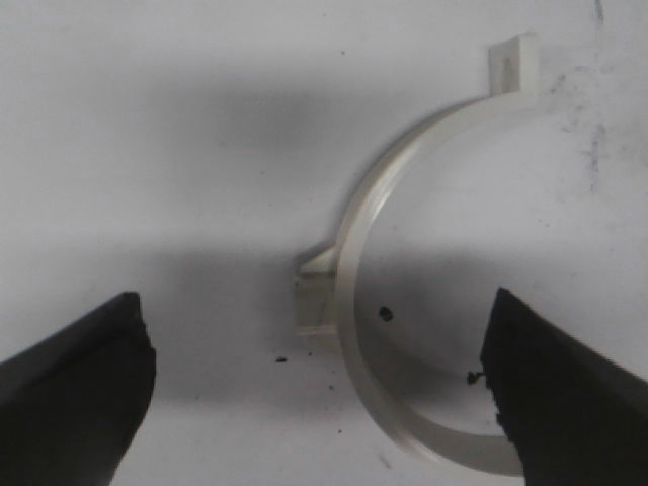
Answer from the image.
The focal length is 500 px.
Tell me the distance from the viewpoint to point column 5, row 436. 63 millimeters
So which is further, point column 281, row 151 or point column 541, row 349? Point column 281, row 151
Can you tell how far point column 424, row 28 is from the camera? 157 millimeters
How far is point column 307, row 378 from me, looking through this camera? 165 millimeters
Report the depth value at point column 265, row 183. 158 millimeters
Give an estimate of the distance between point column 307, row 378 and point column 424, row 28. 119 millimeters
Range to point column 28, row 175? 153 millimeters
